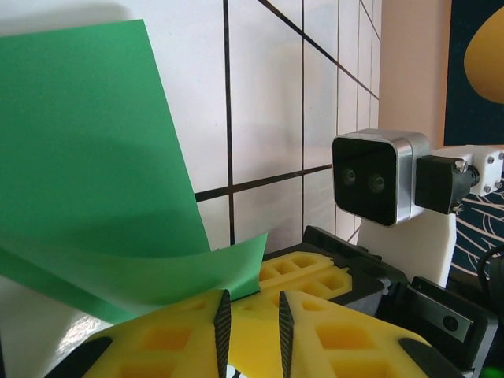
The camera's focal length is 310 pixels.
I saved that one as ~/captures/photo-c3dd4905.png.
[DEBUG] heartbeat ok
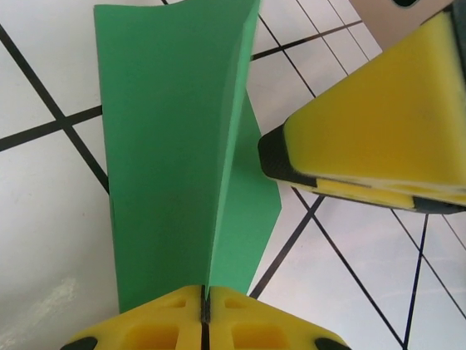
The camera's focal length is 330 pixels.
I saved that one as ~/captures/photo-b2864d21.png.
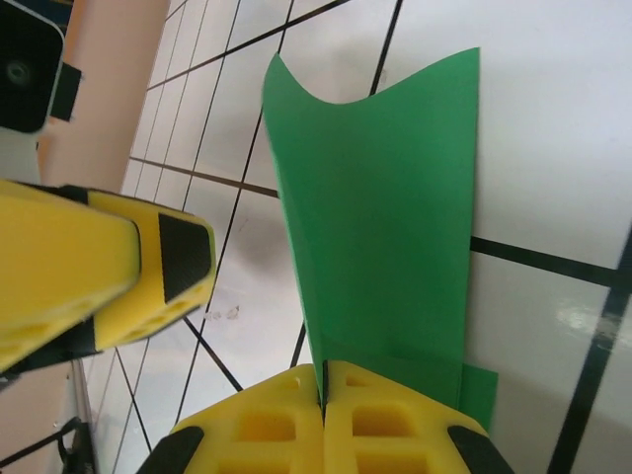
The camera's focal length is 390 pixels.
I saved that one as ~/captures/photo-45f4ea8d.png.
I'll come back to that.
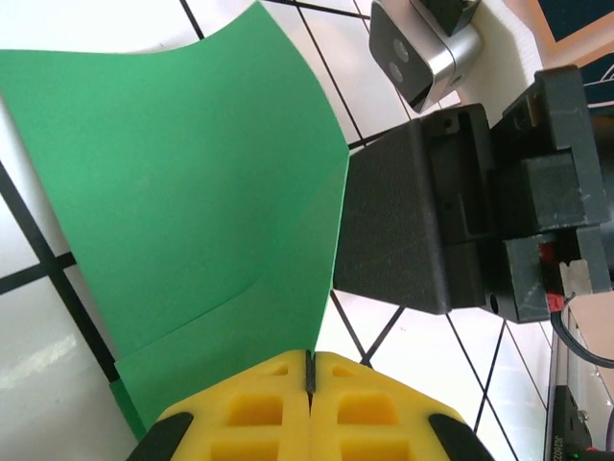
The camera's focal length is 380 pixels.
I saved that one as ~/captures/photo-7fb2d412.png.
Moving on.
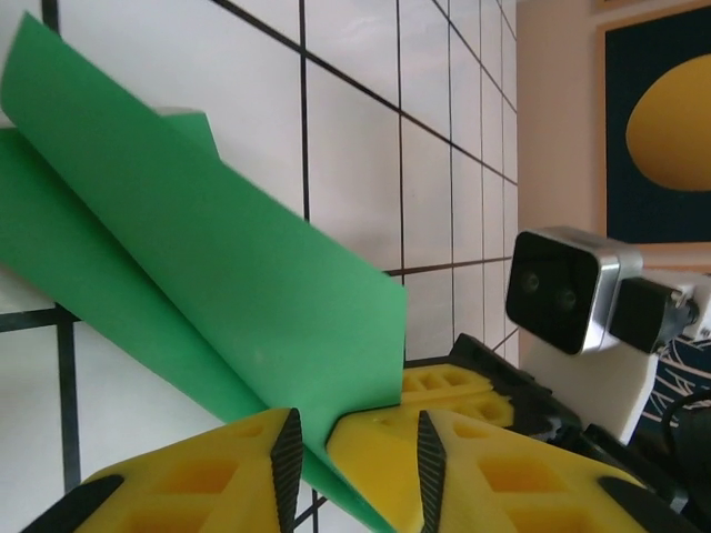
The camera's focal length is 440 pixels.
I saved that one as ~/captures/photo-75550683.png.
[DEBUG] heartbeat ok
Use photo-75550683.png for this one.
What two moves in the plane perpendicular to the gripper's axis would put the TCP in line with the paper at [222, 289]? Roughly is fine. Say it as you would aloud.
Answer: left by three centimetres, up by two centimetres
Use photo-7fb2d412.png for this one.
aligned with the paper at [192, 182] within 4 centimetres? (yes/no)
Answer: no
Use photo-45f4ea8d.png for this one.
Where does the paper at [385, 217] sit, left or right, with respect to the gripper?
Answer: right
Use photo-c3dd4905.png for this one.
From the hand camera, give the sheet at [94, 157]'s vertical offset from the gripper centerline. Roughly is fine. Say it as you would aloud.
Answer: up by four centimetres
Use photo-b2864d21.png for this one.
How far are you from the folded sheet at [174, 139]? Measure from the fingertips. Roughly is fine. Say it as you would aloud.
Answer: seven centimetres
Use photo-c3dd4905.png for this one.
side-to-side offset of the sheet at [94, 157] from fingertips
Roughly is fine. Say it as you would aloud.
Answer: left by five centimetres
